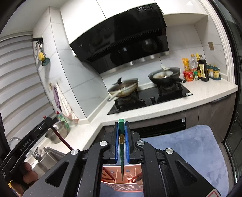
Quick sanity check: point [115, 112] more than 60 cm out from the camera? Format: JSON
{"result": true}
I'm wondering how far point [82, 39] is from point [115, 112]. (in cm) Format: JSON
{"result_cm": 75.8}
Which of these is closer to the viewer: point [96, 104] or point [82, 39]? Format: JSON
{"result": "point [82, 39]"}
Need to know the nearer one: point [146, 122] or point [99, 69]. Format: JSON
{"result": "point [146, 122]"}
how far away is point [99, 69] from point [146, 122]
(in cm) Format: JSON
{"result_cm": 82.5}
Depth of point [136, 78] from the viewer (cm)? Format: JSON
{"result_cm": 92.3}
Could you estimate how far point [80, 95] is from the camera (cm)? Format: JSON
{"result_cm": 80.4}
